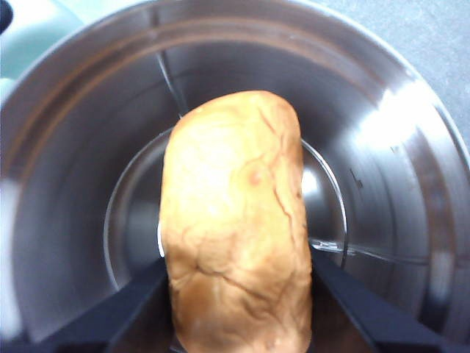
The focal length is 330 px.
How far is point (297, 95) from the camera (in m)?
0.14
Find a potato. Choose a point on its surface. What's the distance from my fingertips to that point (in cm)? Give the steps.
Where the fingertips would meet: pixel (243, 255), depth ≈ 12.3 cm
Potato: pixel (235, 221), depth ≈ 8.8 cm
Forward = object depth - fingertip depth = 8.8 - 12.3 = -3.5 cm
Right of the fingertips ≈ -0.2 cm
Down from the fingertips ≈ -1.7 cm
Distance = √(forward² + right² + down²) = √((-3.5)² + (-0.2)² + (-1.7)²) = 3.9 cm
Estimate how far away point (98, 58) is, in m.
0.11
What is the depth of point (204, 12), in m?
0.11
